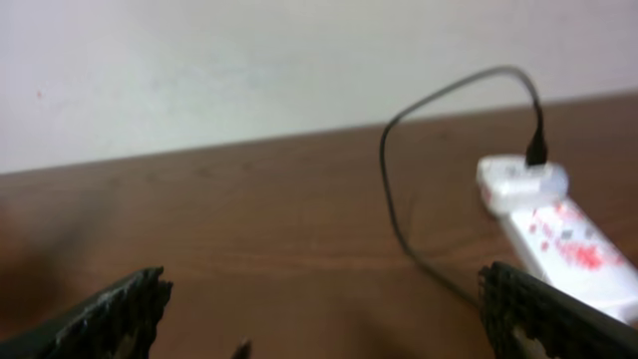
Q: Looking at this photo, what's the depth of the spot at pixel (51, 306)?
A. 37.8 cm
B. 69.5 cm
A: A.
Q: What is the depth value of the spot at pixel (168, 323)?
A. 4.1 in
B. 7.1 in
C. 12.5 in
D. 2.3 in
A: C.
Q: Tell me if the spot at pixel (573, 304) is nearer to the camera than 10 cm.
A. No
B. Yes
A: B.
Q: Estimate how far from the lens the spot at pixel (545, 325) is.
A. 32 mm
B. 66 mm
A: B.
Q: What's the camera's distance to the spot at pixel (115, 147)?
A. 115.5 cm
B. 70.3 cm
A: B.
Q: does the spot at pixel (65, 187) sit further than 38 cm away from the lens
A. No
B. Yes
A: B.
